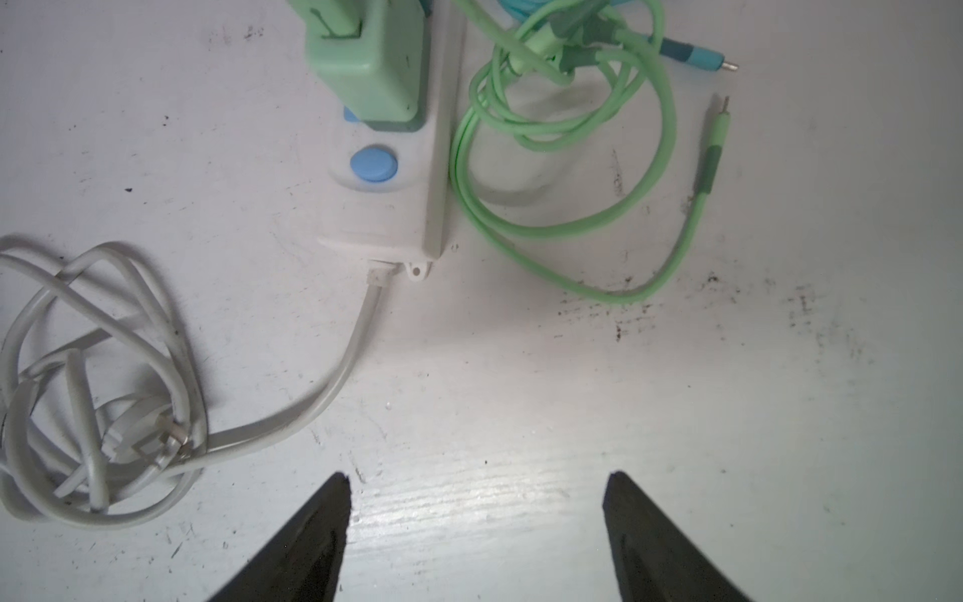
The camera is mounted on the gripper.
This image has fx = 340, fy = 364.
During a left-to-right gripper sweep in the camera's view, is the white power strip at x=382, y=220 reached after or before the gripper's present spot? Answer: Before.
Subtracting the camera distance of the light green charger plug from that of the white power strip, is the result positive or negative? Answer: Positive.
